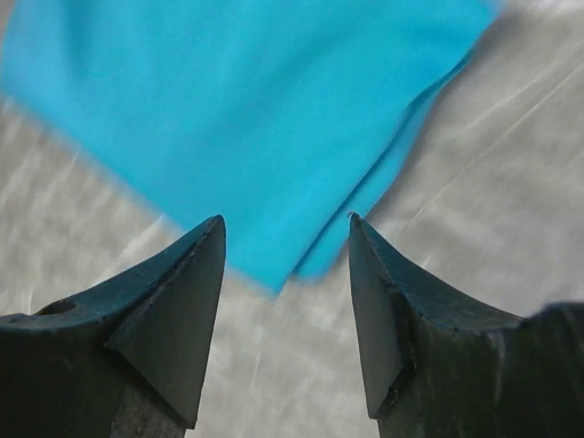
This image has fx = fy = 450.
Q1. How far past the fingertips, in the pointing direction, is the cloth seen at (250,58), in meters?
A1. approximately 0.099 m

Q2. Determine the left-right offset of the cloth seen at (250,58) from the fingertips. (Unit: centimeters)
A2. 2.0 cm left

